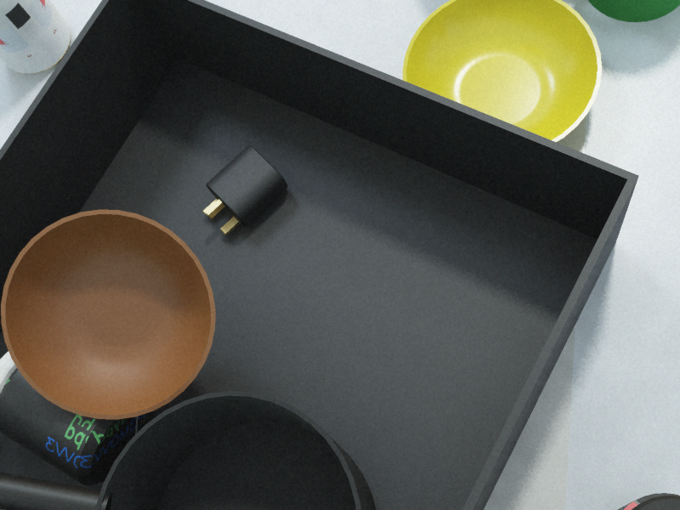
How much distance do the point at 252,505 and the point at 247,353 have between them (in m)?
0.112

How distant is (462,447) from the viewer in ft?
2.058

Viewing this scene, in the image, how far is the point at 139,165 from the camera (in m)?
0.746

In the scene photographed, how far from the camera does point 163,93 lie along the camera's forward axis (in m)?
0.766

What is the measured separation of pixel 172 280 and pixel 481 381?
23.0cm

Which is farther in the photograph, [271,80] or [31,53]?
[31,53]

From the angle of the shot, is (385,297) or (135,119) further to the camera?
(135,119)

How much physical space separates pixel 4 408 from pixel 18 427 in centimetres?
1.7

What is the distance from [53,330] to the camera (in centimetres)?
62.2

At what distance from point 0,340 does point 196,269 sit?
0.724 ft

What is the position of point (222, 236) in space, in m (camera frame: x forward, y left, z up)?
(0.712, 0.093, 0.015)

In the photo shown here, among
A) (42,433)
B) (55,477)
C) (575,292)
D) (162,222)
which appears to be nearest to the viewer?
(575,292)

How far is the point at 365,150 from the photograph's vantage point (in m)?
0.715

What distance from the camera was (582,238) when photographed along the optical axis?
661mm

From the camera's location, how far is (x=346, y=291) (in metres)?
0.679

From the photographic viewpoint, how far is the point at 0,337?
0.717 m

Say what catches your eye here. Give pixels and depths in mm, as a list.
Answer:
- plug (245, 188): 686 mm

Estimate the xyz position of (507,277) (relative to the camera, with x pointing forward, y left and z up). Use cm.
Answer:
(66.1, -12.4, -1.7)
